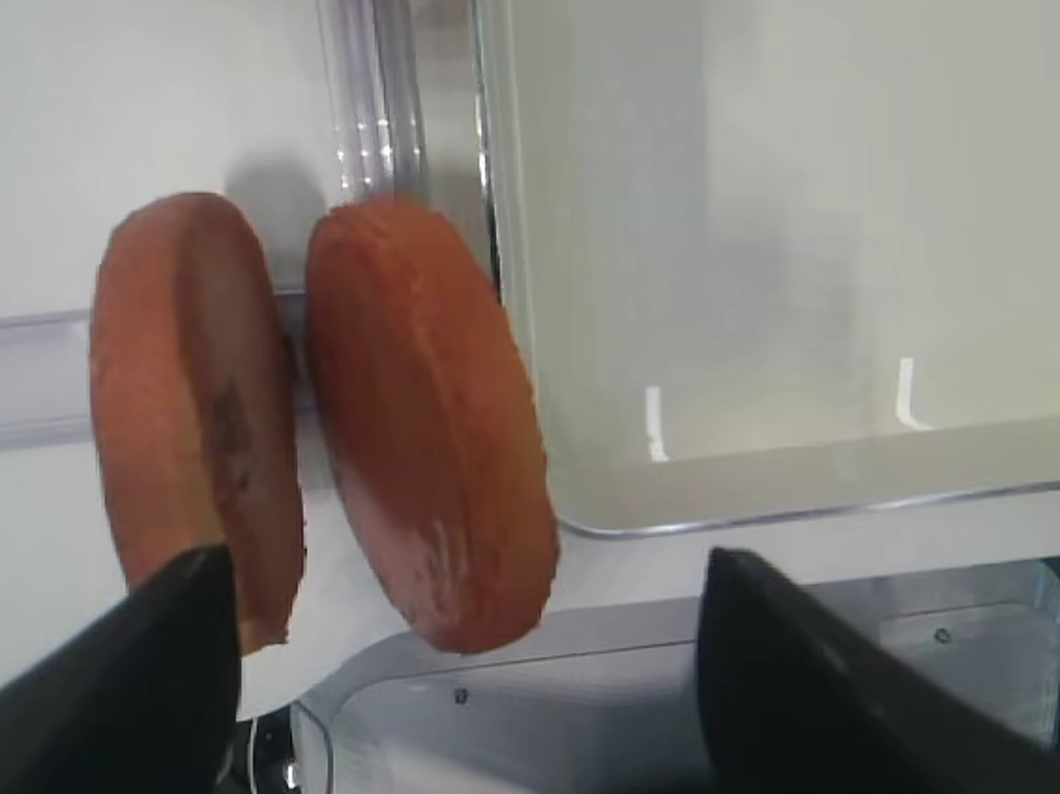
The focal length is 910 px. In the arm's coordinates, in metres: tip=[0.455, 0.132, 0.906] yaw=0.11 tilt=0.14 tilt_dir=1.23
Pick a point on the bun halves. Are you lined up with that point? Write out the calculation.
Bun halves: pixel (426, 426)
Where the gripper would land: (454, 486)
Error right in the picture ~ -0.004 m
Error up in the picture ~ 0.008 m
Picture right, in the arm's axes = (cos(yaw), sin(yaw)) = (cos(0.11), sin(0.11)) = (0.994, 0.110)
Picture up, in the arm's axes = (-sin(yaw), cos(yaw)) = (-0.110, 0.994)
Move = error right * picture right + error up * picture up = -0.004 * (0.994, 0.110) + 0.008 * (-0.110, 0.994) = (-0.005, 0.008) m
Target = tip + move = (0.455, 0.132) + (-0.005, 0.008) = (0.450, 0.140) m
Length of the move = sqrt((-0.005)**2 + 0.008**2) = 0.009 m
Lined up (within 0.02 m)? 0.009 < 0.02, so yes
